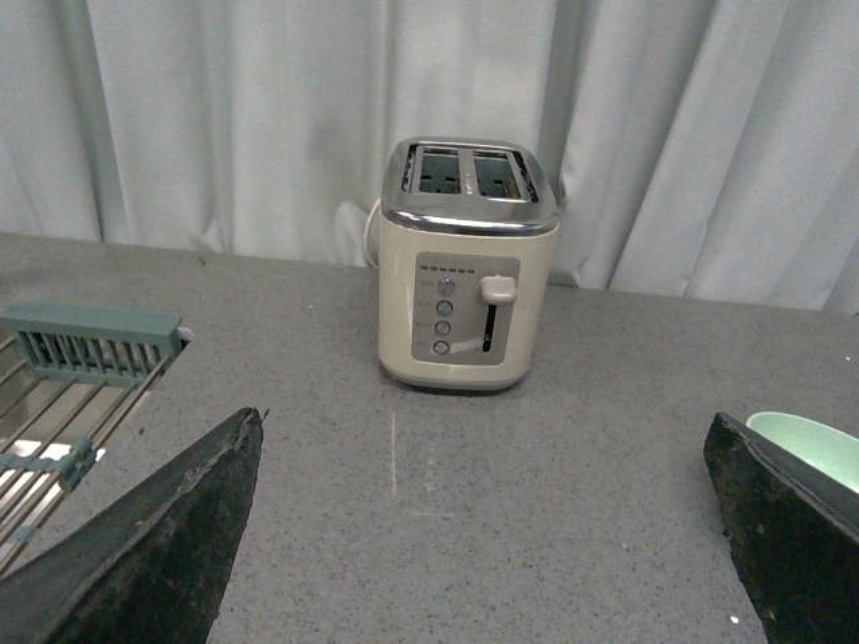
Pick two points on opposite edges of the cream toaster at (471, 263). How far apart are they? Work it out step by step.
Physical size ≈ 14.3 cm
Edges: (379, 260), (548, 266)
Size in pixels = sqrt((548 - 379)^2 + (266 - 260)^2) = 169 px
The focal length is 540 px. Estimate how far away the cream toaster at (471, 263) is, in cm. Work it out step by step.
Distance from the camera = focal length * physical size / size in pixels = 540 * 14.3 / 169 = 45.7 cm
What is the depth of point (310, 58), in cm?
59.3
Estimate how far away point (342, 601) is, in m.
0.343
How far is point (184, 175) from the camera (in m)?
0.689
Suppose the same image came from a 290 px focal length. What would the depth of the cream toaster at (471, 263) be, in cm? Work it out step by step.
Distance from the camera = focal length * physical size / size in pixels = 290 * 14.3 / 169 = 24.5 cm
